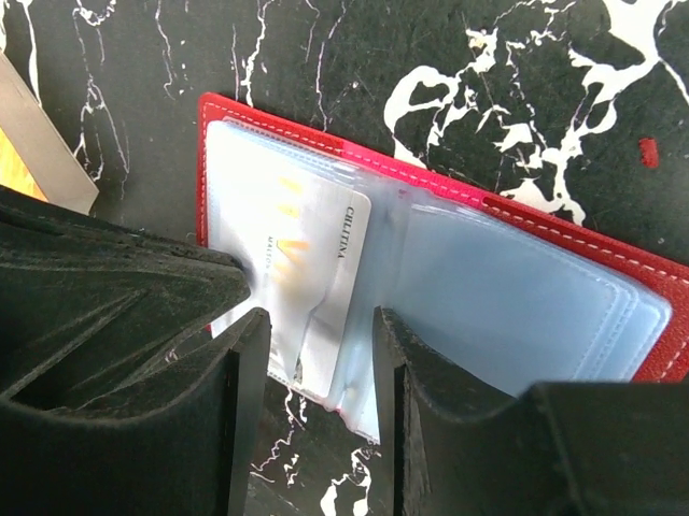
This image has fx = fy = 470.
[request] How far apart are the surface at (410, 208) and the surface at (134, 321) in real space, point to point? Report lengths in cm.
[reply] About 9.1 cm.
[request] Estimate the distance between the camera and the surface at (668, 311). Report lengths in cm.
[reply] About 10.0 cm.
[request] What's the camera's distance to the surface at (520, 111)? Report lengths in cm.
[reply] About 11.0 cm.
[request] How do the surface at (365, 483) and the surface at (638, 84) compare, which is closer to the camera?
[reply] The surface at (638, 84).
[request] What's the as-the-crow-flies distance from the surface at (638, 84) to the surface at (520, 111)? Report lengths in cm.
[reply] About 2.4 cm.
